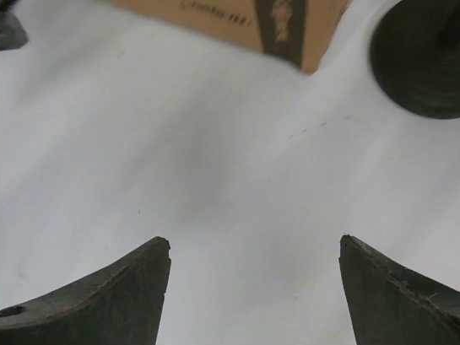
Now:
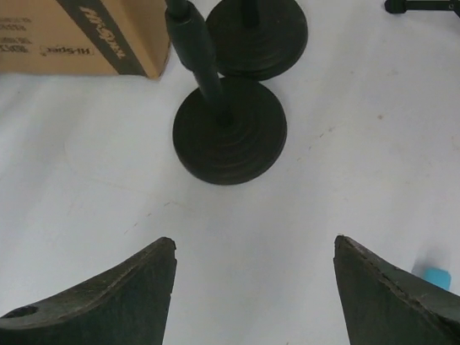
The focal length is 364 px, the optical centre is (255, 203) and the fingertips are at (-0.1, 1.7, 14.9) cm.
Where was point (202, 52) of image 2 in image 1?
out of view
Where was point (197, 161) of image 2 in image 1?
[400, 80]
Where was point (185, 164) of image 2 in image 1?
[380, 81]
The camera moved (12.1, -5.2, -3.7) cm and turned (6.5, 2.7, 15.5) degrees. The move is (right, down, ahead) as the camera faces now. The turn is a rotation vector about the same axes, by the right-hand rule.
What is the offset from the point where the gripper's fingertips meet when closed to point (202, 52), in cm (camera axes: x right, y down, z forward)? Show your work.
Same point in image 1: out of view, so can't triangulate
Estimated depth ≈ 23.6 cm
Right of the camera = (x - centre x) · depth / focal length = (202 - 255) · 23.6 / 364 = -3.4 cm
Down from the camera = (y - centre y) · depth / focal length = (52 - 203) · 23.6 / 364 = -9.8 cm
Offset = (right, down, depth) - fingertips = (-3.4, -9.8, 23.6) - (-0.1, 1.7, 14.9) = (-3.3, -11.5, 8.7) cm
Between the fingers? no
